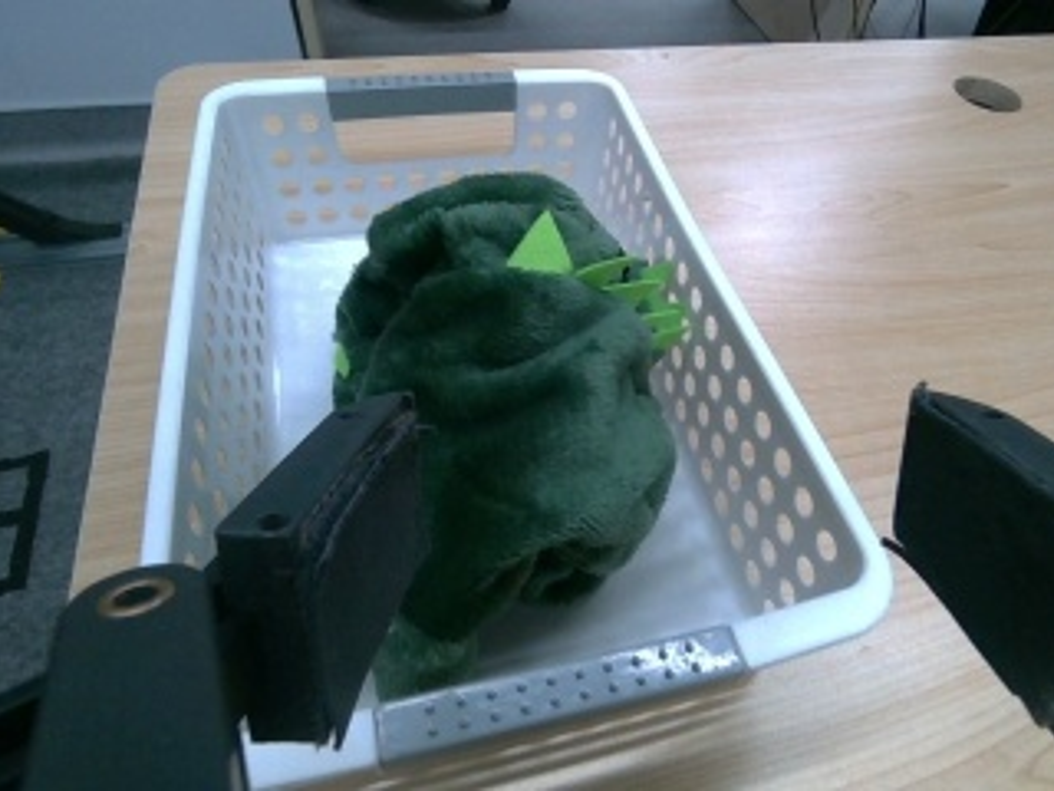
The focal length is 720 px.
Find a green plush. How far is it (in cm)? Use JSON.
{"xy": [485, 324], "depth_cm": 18.5}
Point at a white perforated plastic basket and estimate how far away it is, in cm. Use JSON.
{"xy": [752, 581], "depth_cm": 23.8}
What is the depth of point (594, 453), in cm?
17.5
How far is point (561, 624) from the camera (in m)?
0.236
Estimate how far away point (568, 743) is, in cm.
21.5
